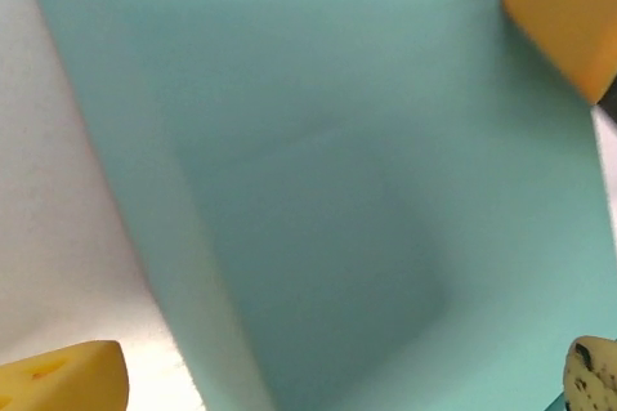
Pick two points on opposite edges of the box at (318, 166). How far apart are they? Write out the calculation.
True size ≈ 11.4 cm
Opposite edges: (119, 202), (590, 118)
Size in pixels = √((590 − 119)² + (202 − 118)²) = 478 px
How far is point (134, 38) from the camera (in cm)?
7.3
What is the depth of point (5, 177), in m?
0.099
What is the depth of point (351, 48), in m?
0.091
